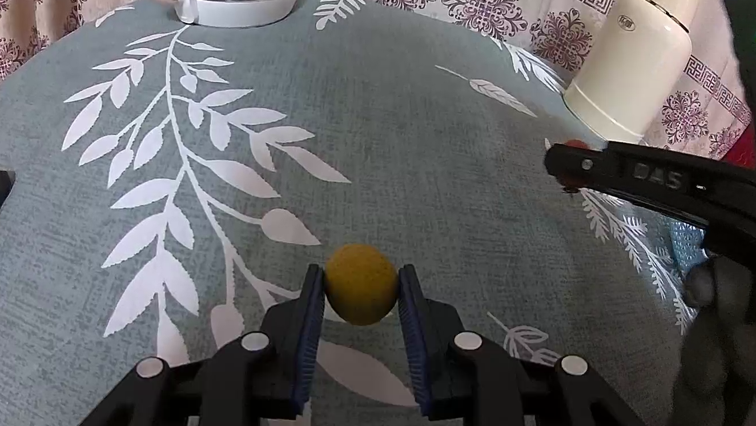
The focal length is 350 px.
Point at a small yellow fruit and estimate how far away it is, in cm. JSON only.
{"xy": [361, 291], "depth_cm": 11.0}
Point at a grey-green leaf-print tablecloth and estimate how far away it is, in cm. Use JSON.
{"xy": [391, 133], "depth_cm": 23.7}
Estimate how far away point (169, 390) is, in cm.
6.0
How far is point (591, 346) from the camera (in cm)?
14.5
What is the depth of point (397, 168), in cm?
21.3
